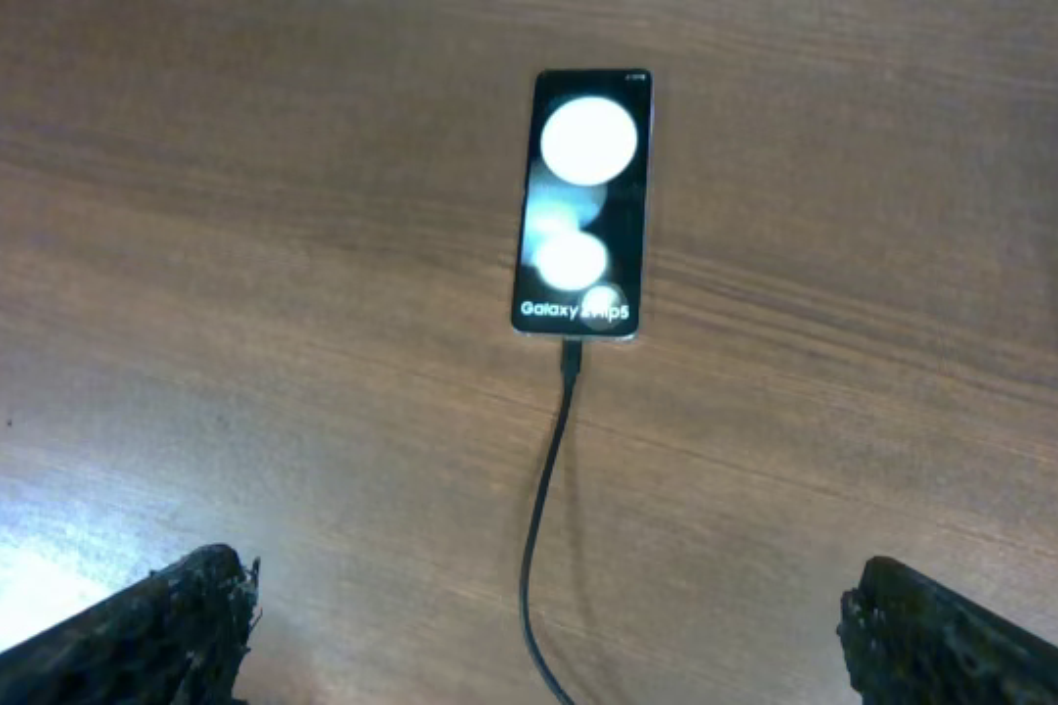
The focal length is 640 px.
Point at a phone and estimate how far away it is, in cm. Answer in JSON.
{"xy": [584, 204], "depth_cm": 36.4}
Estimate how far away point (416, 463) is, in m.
0.349
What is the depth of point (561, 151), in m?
0.374
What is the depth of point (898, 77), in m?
0.365
